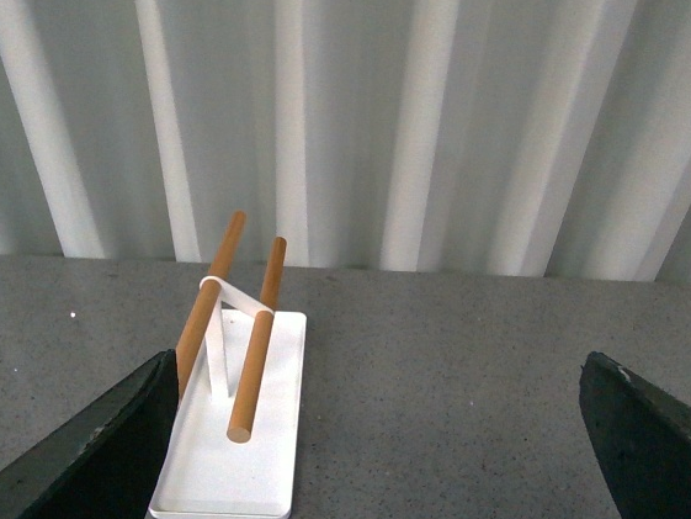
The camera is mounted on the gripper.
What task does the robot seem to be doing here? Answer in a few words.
Handling rods on a rack
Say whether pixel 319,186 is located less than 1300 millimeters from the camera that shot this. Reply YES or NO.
YES
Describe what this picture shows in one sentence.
Two brown cylindrical rods lean on a white stand with a flat base, on a dark gray speckled surface in front of a pale curtain, with dark gripper fingers at both sides.
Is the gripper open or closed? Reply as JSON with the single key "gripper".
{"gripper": "open"}
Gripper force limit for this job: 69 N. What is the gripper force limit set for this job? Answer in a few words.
69 N
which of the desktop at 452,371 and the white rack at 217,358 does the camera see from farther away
the desktop
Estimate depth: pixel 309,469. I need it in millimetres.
406 millimeters
